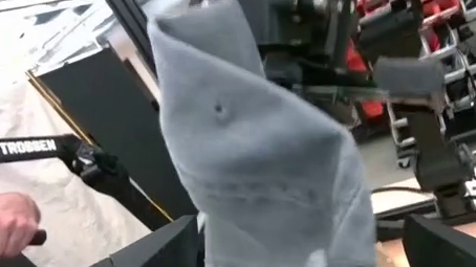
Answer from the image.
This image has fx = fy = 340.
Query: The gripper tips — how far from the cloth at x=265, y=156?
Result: around 33mm
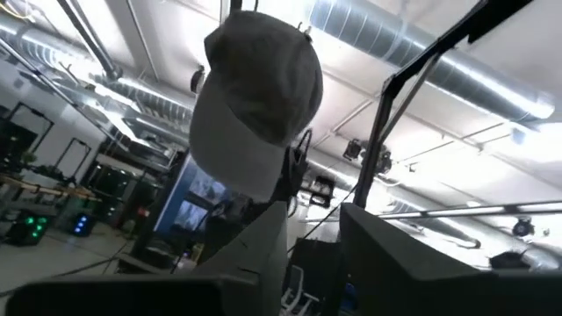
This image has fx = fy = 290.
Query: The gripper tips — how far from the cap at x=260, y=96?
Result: around 247mm
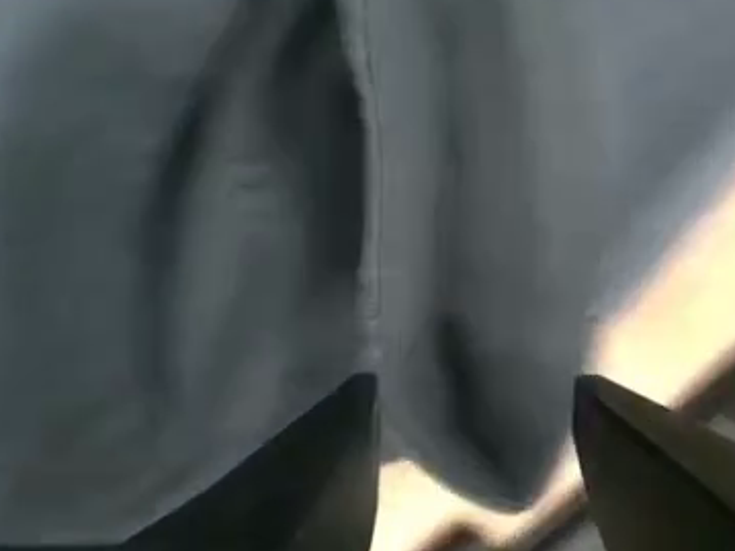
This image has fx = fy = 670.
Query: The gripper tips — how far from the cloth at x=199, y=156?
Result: around 63mm
